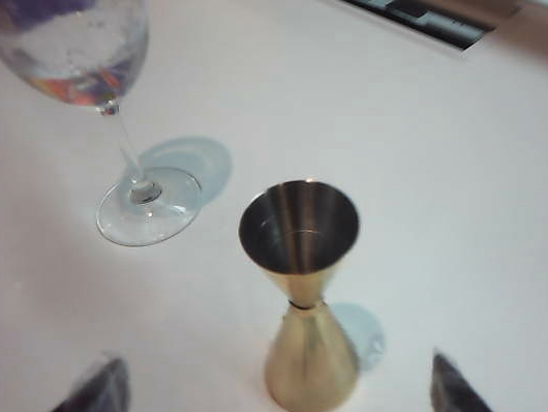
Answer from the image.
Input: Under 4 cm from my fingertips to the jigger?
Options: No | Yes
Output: No
